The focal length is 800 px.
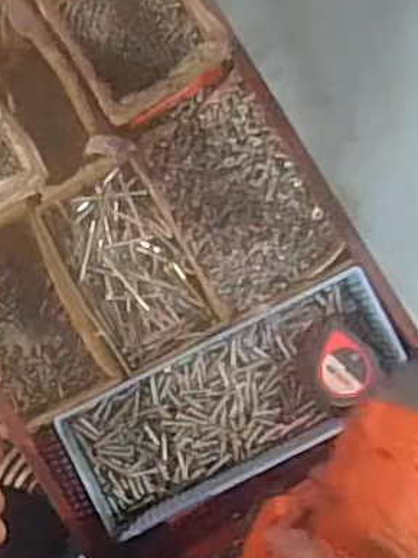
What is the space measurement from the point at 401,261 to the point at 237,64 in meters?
0.872

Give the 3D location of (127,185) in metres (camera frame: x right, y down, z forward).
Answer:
(-0.073, -0.083, 0.710)

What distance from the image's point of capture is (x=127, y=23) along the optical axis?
752 mm

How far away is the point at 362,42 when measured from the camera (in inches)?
59.08

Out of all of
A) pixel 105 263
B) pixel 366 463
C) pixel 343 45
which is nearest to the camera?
pixel 366 463

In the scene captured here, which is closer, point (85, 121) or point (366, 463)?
point (366, 463)

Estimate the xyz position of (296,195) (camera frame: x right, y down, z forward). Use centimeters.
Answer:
(7.8, -7.6, 74.5)

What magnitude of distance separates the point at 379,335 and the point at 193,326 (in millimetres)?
167

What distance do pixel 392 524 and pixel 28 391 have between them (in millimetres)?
406

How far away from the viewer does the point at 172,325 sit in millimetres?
712

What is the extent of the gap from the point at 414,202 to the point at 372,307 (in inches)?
33.11

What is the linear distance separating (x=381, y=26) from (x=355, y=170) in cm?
25.7

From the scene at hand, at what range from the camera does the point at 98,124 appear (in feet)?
2.350

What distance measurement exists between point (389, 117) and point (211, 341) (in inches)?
36.43

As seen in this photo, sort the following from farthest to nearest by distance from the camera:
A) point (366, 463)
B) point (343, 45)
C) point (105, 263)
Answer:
point (343, 45) > point (105, 263) > point (366, 463)

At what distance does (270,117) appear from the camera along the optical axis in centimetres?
74.3

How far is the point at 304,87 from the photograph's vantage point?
4.600 ft

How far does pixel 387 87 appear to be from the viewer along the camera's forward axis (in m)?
1.510

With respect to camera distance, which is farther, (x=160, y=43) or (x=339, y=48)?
(x=339, y=48)

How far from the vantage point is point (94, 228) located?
70.4cm

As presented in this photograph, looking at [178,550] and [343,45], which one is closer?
[178,550]

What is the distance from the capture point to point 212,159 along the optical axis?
759mm

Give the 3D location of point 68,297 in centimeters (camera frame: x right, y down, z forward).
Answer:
(-12.6, 1.7, 70.5)
